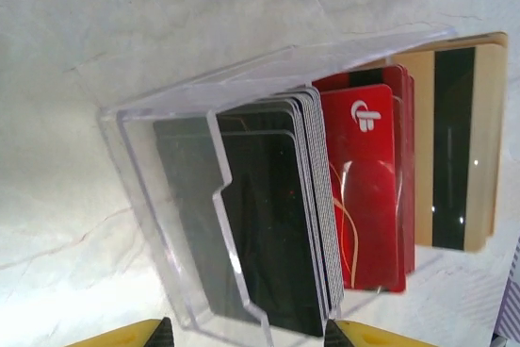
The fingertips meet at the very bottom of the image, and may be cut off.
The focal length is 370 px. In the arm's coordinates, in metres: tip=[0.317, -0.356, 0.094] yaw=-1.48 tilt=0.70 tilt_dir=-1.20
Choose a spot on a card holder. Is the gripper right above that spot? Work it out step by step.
Card holder: pixel (153, 151)
Going straight down, the gripper lands at: (132, 250)
Gap right in the picture ~ 0.011 m
Gap up in the picture ~ 0.038 m
Picture right, in the arm's axes = (cos(yaw), sin(yaw)) = (cos(-1.48), sin(-1.48)) = (0.091, -0.996)
Picture up, in the arm's axes = (-sin(yaw), cos(yaw)) = (0.996, 0.091)
Move = gap right * picture right + gap up * picture up = 0.011 * (0.091, -0.996) + 0.038 * (0.996, 0.091) = (0.039, -0.007) m
New position = tip + move = (0.317, -0.356) + (0.039, -0.007) = (0.356, -0.363) m
Distance to move = sqrt(0.039**2 + (-0.007)**2) = 0.040 m
Lined up (within 0.02 m)? 0.040 >= 0.02, so no
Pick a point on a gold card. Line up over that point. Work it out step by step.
Gold card: pixel (454, 141)
Going straight down, the gripper lands at: (132, 250)
Gap right in the picture ~ 0.098 m
Gap up in the picture ~ 0.041 m
Picture right, in the arm's axes = (cos(yaw), sin(yaw)) = (cos(-1.48), sin(-1.48)) = (0.091, -0.996)
Picture up, in the arm's axes = (-sin(yaw), cos(yaw)) = (0.996, 0.091)
Move = gap right * picture right + gap up * picture up = 0.098 * (0.091, -0.996) + 0.041 * (0.996, 0.091) = (0.050, -0.094) m
New position = tip + move = (0.317, -0.356) + (0.050, -0.094) = (0.367, -0.450) m
Distance to move = sqrt(0.050**2 + (-0.094)**2) = 0.106 m
Lined up before the move (within 0.02 m)? 0.106 >= 0.02, so no
